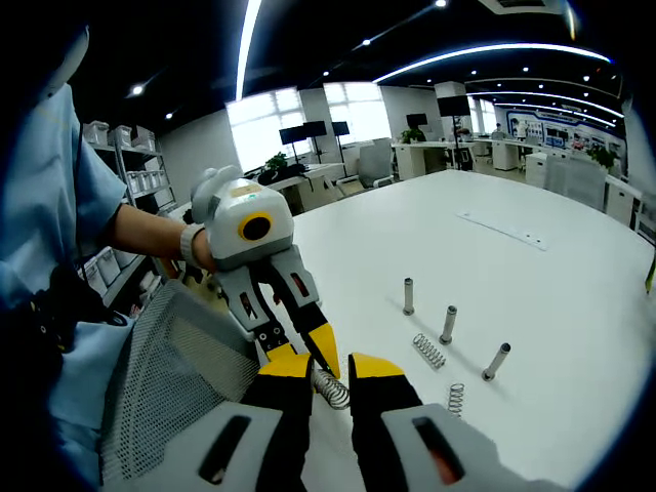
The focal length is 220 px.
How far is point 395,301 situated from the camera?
0.33 metres

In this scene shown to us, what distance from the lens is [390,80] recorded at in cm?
410.7

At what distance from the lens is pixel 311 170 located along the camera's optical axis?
2301 millimetres

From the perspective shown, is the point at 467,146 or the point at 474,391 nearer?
the point at 474,391

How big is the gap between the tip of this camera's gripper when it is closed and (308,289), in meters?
0.07

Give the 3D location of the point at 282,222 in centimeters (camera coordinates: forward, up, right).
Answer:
(17.3, 2.5, -4.1)

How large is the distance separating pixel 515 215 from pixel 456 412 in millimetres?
585

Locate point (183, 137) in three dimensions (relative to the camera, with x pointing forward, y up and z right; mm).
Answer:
(3306, 2467, -3151)

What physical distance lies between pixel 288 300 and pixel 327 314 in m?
0.16

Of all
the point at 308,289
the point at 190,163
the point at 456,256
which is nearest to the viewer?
the point at 308,289

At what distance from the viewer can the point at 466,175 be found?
912 millimetres

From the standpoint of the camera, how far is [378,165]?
8.349 feet

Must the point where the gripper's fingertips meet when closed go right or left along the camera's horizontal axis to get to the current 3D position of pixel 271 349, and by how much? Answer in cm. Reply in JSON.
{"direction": "left", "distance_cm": 5.1}

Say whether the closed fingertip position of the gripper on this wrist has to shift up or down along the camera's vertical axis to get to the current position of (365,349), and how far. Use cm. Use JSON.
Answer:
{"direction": "down", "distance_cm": 6.3}

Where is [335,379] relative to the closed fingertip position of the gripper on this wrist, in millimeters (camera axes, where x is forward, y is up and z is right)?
(25, -38, -1)

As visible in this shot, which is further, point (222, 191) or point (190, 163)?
point (190, 163)

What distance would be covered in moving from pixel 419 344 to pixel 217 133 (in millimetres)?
4945

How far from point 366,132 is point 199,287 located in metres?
4.80

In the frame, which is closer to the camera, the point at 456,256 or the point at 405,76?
the point at 456,256

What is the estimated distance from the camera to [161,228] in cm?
21.6

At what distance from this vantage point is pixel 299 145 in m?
4.31

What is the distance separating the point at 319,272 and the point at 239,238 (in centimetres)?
29.8

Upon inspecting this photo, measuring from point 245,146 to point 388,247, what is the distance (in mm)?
4539

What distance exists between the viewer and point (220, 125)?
11.604ft

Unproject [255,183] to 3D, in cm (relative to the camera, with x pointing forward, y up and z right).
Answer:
(16.7, 5.9, -6.4)

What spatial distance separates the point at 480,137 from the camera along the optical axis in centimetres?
436.6

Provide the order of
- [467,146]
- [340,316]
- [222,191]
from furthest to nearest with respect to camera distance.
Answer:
[467,146] → [340,316] → [222,191]
